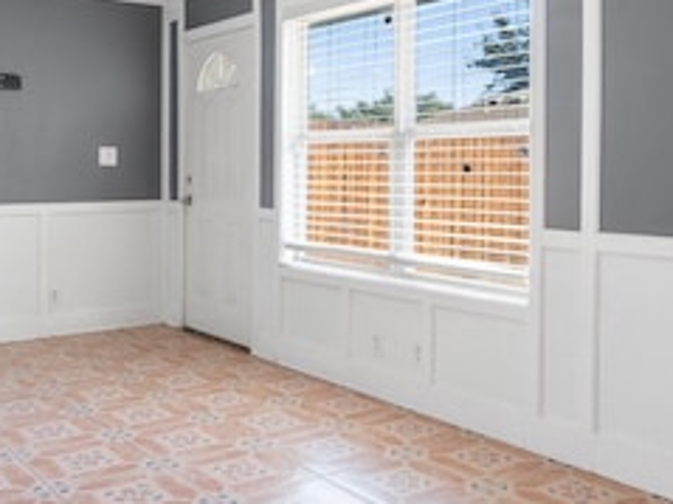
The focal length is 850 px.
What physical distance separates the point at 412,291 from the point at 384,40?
1366 mm

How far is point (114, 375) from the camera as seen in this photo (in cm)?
501

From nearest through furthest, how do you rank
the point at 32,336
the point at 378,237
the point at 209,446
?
the point at 209,446 → the point at 378,237 → the point at 32,336

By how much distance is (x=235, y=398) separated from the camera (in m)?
4.60

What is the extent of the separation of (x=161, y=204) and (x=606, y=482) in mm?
4139

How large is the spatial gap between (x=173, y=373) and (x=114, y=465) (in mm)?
1550

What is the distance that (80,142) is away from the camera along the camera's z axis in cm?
614

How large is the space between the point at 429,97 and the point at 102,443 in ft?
7.56

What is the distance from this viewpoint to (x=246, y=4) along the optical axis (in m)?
5.52

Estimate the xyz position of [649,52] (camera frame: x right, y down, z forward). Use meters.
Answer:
(1.19, -0.78, 3.28)

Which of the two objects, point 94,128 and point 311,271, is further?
point 94,128

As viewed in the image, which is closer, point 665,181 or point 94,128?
point 665,181

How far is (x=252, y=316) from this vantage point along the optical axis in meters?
5.66

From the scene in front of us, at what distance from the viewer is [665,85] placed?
324cm

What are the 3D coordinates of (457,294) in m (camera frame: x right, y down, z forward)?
(0.57, 0.19, 4.16)

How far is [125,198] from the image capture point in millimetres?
6422

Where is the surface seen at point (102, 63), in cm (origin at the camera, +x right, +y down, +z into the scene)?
(-177, -143, 619)

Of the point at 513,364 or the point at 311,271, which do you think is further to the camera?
the point at 311,271

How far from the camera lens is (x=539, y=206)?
146 inches

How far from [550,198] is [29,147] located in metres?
3.87

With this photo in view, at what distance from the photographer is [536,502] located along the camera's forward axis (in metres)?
3.30

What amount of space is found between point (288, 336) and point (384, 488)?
2.01 m

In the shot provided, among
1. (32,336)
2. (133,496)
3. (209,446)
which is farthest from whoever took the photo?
(32,336)
